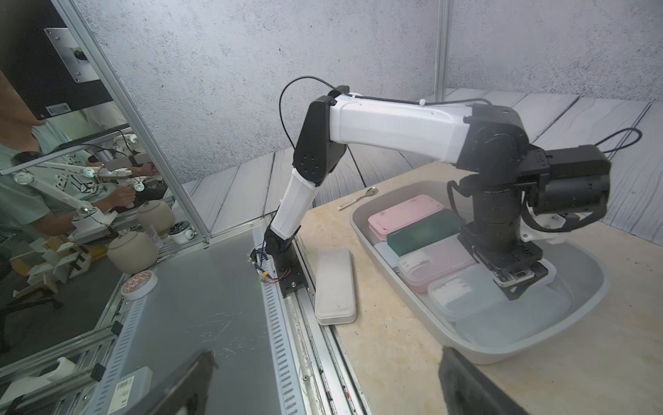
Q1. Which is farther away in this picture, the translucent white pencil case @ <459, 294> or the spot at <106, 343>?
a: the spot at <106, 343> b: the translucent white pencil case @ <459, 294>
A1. a

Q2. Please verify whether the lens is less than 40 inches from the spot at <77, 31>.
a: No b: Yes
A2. b

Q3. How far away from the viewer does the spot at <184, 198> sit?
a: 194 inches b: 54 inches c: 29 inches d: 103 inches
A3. c

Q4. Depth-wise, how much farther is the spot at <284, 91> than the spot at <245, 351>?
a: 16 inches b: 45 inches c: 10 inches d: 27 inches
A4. c

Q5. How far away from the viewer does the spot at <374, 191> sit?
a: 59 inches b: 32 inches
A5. b

